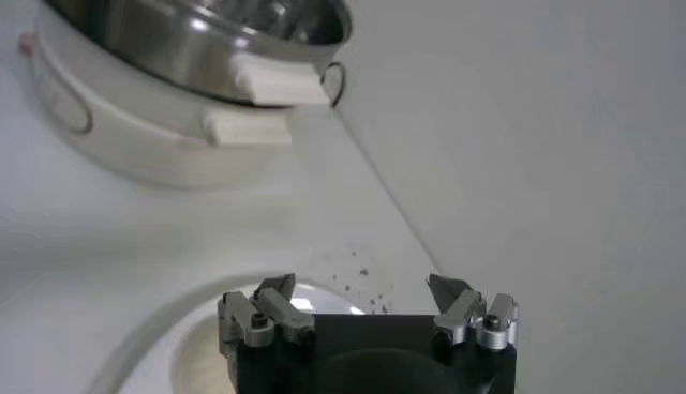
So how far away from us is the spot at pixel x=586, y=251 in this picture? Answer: 16.9 inches or so.
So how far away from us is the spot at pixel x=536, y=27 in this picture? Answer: 17.6 inches or so.
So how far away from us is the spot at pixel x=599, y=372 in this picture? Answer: 17.1 inches or so.
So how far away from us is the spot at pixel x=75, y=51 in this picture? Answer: 11.6 inches or so.
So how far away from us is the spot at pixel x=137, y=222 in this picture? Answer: 14.1 inches or so.
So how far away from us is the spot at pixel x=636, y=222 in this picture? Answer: 15.4 inches or so.
